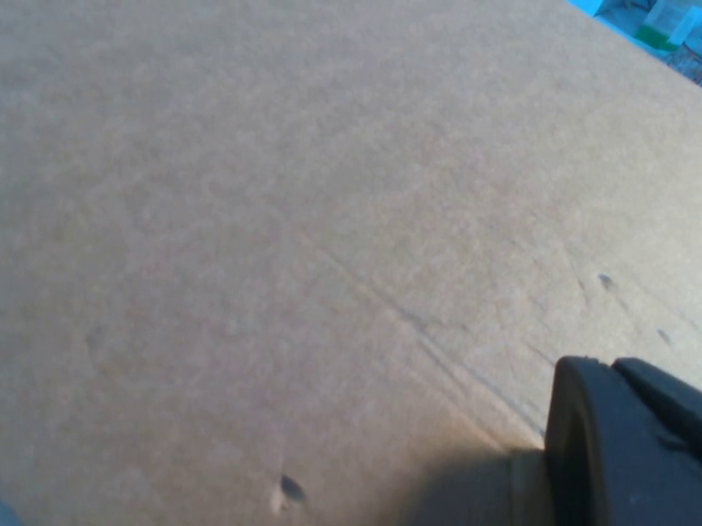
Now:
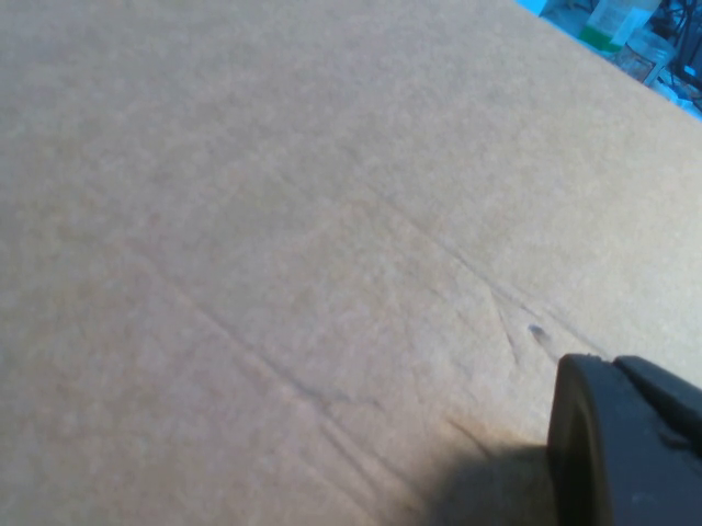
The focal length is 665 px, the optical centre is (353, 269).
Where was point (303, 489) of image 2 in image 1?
[409, 385]
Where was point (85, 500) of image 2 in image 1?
[247, 380]
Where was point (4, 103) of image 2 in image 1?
[158, 86]
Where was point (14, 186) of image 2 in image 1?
[173, 151]
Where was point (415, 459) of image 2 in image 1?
[498, 371]
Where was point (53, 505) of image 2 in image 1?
[224, 382]
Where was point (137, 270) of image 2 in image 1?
[271, 217]
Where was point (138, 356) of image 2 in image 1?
[277, 282]
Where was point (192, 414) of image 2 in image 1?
[321, 326]
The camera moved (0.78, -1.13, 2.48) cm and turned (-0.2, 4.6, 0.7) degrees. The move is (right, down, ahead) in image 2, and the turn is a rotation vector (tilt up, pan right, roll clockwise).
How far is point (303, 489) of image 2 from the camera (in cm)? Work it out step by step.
In image 1: (409, 385)
Lens distortion: small
Without the rotation = (409, 385) rotated by (0.2, -4.6, -0.7) degrees = (357, 382)
Parallax in y = 382 - 489 = -107 px
Pixels from centre = 382 - 269 = 113 px
Depth = (focal length * move down - pixels from centre * move ahead) / parallax = (665 * (-1.13) - 113 * 2.48) / (-107) = (-751.45 - 280.24) / (-107) = -1031.69 / (-107) = 9.6 cm
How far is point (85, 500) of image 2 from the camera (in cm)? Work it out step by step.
In image 1: (247, 380)
Lens distortion: small
Without the rotation = (247, 380) rotated by (0.2, -4.6, -0.7) degrees = (193, 381)
Parallax in y = 381 - 500 = -119 px
Pixels from centre = 381 - 269 = 112 px
Depth = (focal length * move down - pixels from centre * move ahead) / parallax = (665 * (-1.13) - 112 * 2.48) / (-119) = (-751.45 - 277.76) / (-119) = -1029.21 / (-119) = 8.6 cm
